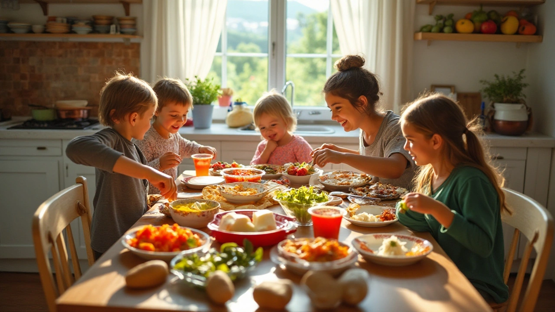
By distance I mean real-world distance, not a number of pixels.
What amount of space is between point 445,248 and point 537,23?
278 cm

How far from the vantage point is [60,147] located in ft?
10.9

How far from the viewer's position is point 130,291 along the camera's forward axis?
3.54 feet

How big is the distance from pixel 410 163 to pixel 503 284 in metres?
0.67

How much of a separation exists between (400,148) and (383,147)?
0.60 ft

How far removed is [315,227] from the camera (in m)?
1.41

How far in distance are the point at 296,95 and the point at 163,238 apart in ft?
9.79

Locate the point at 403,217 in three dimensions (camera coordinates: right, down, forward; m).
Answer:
(0.40, 0.19, 1.55)

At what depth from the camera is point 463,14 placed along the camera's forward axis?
375cm

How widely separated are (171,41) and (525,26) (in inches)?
103

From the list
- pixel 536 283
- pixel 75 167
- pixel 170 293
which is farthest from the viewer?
pixel 75 167

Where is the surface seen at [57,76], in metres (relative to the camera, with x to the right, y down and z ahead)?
(-1.76, -0.63, 3.91)

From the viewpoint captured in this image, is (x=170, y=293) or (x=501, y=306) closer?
(x=170, y=293)

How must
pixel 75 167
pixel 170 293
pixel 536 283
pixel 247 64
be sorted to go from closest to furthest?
pixel 170 293
pixel 536 283
pixel 75 167
pixel 247 64

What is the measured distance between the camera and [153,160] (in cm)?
240

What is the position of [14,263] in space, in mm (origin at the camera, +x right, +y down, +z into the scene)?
(-1871, 763, 3488)

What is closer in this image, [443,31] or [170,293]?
[170,293]

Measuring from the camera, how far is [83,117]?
12.1 feet

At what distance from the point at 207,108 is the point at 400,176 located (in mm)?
1853

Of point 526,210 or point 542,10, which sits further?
point 542,10

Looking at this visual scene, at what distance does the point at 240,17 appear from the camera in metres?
3.98

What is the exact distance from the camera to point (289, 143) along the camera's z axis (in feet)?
9.62

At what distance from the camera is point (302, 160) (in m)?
2.90
